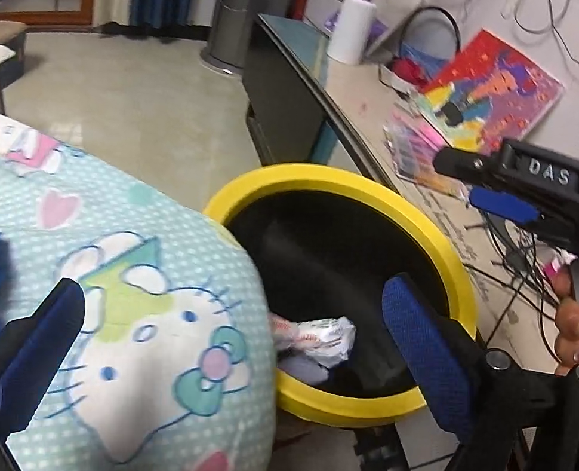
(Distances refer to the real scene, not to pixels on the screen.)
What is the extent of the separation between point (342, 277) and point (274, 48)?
832 mm

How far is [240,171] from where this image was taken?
120.8 centimetres

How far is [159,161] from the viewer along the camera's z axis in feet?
3.69

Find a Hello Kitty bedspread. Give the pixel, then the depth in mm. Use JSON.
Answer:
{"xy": [110, 281], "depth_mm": 174}

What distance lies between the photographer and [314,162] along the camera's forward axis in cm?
85.4

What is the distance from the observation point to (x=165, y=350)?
161mm

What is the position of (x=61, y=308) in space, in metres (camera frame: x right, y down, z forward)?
(-0.061, 0.022, 0.086)

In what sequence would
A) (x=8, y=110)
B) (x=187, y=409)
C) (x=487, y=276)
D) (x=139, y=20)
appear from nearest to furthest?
(x=187, y=409), (x=487, y=276), (x=8, y=110), (x=139, y=20)

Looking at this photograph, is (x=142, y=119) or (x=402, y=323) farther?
(x=142, y=119)

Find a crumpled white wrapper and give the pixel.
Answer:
[319,335]

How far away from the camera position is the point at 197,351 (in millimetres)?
167

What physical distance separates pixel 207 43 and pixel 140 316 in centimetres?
192.1

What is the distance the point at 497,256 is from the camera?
0.55m

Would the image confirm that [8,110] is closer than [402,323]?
No

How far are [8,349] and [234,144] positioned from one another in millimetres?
1300

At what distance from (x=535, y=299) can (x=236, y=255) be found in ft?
1.74

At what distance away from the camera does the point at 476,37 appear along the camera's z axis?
76.7cm

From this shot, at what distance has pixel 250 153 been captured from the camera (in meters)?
1.30

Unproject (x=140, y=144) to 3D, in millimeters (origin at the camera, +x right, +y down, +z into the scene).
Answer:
(-504, -306, 1151)
